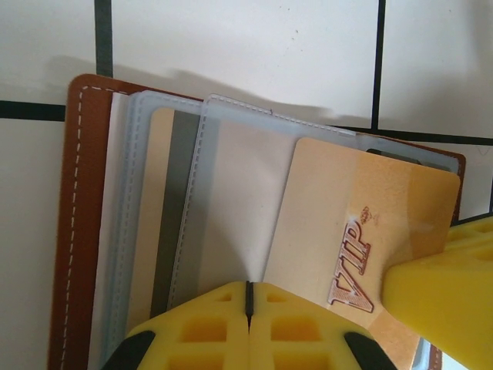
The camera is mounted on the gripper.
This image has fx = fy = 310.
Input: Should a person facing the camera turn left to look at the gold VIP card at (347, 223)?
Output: Yes.
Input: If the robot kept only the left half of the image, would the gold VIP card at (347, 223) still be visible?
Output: No.
